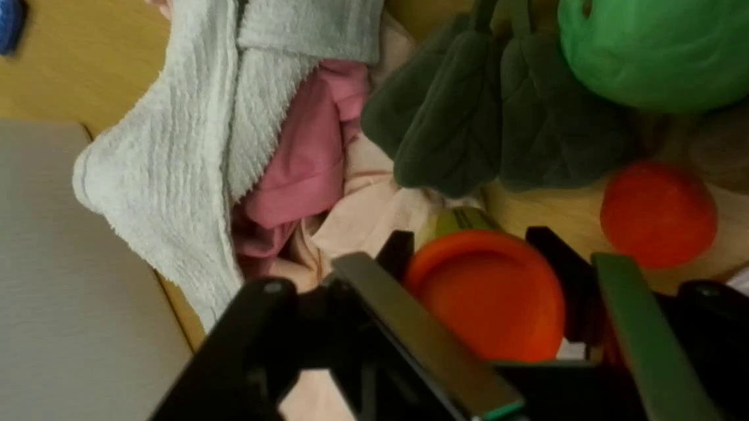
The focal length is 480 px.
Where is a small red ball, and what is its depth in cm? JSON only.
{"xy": [659, 214], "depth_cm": 19.8}
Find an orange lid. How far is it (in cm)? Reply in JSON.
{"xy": [486, 296], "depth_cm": 12.8}
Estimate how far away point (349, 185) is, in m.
0.27
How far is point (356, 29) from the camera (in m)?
0.24
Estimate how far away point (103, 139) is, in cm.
28.8
